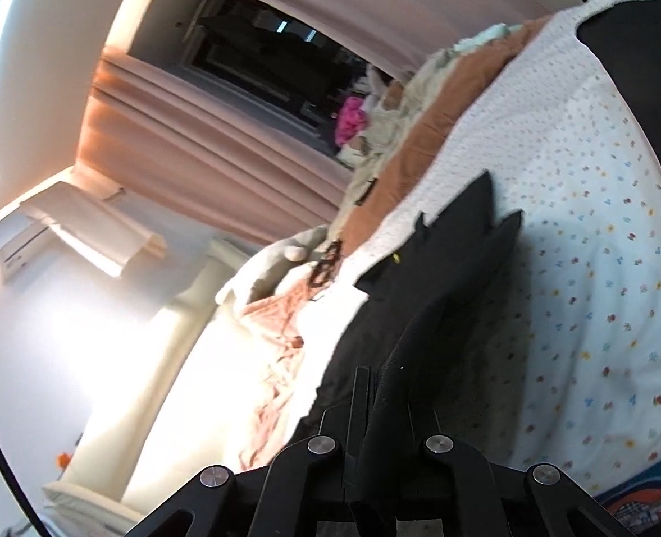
Q1. Would you say the spot at pixel (358, 515) sits under 1.8 in away from the camera?
A1. No.

Q2. What distance separates the spot at pixel (259, 154) from the camera? Use a full sentence.
A2. In this image, the depth of the spot at pixel (259, 154) is roughly 71.9 in.

Q3. Need to know the nearer one: the spot at pixel (163, 282) or the spot at pixel (237, 404). Use a full sentence.
A3. Measured from the camera, the closer of the spot at pixel (163, 282) and the spot at pixel (237, 404) is the spot at pixel (237, 404).

Q4. Looking at this photo, is the spot at pixel (577, 135) farther from the camera than the spot at pixel (384, 206)?
A4. No.

Q5. What distance is the spot at pixel (473, 67) from the camera at? Use a full sentence.
A5. From where the picture was taken, the spot at pixel (473, 67) is about 30.7 in away.

